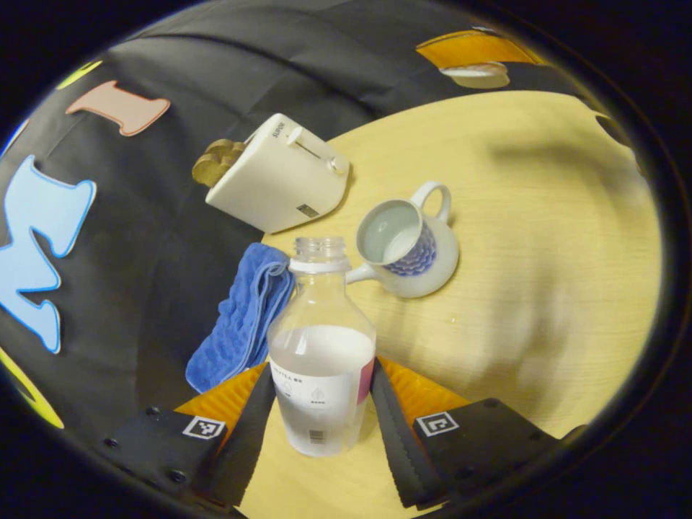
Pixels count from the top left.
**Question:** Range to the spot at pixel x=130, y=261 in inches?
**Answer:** 10.7 inches

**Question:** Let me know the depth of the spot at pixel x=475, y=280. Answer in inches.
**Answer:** 7.7 inches

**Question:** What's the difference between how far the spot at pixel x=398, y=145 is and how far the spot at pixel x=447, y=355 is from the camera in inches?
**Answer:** 7.1 inches

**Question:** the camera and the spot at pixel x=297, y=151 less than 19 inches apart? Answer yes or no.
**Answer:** yes

